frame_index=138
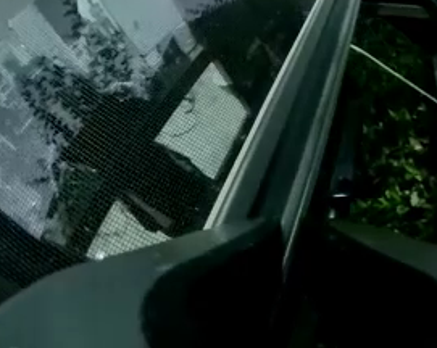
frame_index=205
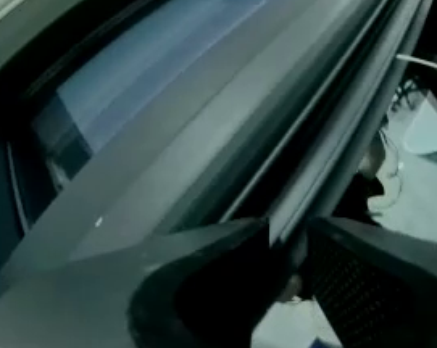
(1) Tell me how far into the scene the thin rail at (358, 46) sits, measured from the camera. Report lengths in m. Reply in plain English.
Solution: 0.138 m from the camera.
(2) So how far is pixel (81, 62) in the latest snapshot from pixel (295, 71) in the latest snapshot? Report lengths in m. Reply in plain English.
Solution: Close to 0.701 m.
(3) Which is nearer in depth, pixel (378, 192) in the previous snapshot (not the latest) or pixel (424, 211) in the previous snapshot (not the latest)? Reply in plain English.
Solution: It looks like pixel (424, 211) in the previous snapshot (not the latest) is nearer.
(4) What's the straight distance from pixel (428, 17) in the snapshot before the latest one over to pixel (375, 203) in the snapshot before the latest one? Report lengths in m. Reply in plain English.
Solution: 0.428 m
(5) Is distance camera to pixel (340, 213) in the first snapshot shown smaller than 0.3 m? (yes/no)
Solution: no
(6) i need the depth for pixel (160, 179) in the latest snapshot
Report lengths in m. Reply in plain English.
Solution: The depth is 0.142 m.
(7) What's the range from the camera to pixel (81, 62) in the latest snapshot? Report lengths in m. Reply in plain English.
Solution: Maybe 0.622 m.
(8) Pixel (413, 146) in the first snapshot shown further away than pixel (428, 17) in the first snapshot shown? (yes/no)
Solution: yes
